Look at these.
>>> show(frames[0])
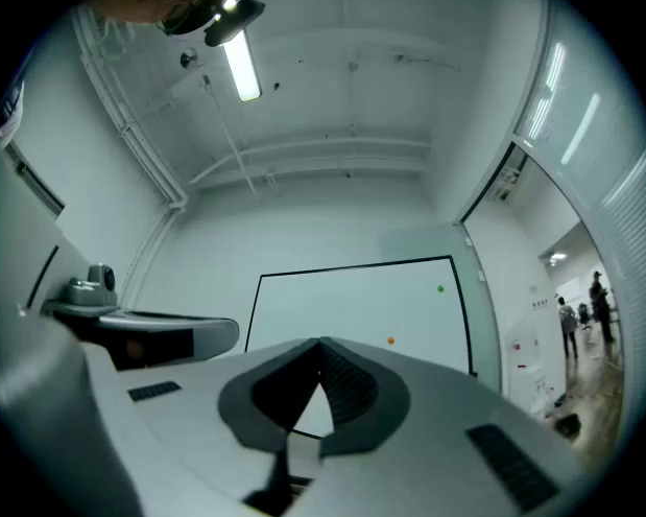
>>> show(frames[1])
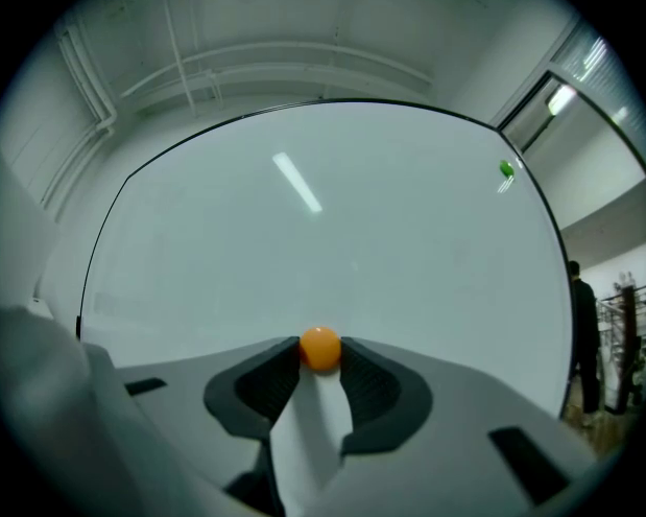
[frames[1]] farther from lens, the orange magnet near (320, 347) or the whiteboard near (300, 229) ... the whiteboard
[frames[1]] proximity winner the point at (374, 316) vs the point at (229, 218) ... the point at (374, 316)
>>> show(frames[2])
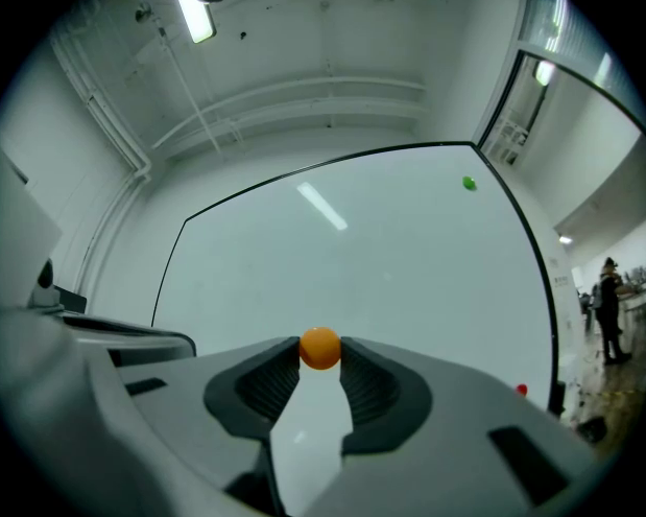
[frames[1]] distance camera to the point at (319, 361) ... 0.10 meters
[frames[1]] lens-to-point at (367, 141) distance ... 0.17 meters
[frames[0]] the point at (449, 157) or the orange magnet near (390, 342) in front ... the orange magnet near (390, 342)
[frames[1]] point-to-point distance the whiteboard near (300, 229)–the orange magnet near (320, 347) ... 0.10 meters
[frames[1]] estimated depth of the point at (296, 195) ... 0.15 meters
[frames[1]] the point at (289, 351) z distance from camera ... 0.09 meters
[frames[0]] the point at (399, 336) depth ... 0.63 meters
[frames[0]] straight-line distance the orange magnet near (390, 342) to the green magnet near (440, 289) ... 0.35 meters
